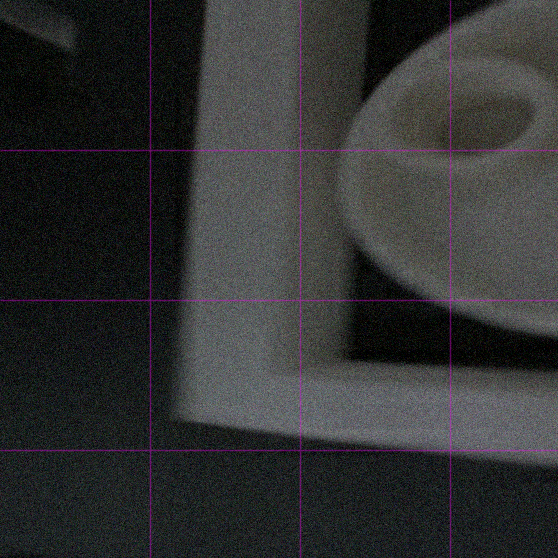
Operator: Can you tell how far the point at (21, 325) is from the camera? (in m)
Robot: 0.243
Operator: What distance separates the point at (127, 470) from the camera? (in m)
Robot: 0.229
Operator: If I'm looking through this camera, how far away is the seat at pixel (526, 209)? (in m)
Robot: 0.167
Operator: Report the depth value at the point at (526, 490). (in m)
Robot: 0.183
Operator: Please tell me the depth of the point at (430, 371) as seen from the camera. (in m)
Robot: 0.181
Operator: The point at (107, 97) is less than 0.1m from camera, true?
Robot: No.
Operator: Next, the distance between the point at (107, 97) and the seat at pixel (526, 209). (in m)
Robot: 0.118
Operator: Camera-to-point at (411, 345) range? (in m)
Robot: 0.192
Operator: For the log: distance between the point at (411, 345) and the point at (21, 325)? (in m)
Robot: 0.107
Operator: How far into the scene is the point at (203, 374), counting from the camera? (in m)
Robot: 0.182
